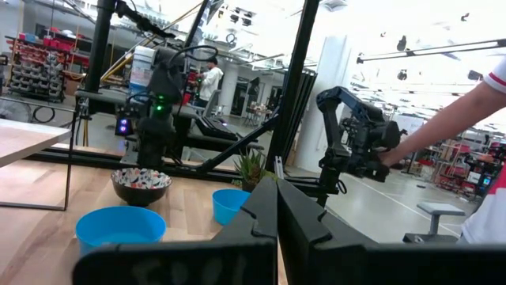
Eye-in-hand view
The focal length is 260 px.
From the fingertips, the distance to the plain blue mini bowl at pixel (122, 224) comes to 39 cm.
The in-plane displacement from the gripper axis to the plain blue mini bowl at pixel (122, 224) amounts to 22 cm to the left and 20 cm down.
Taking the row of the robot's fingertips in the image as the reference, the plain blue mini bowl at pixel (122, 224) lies below it.
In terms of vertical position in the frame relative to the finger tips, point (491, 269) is further down.
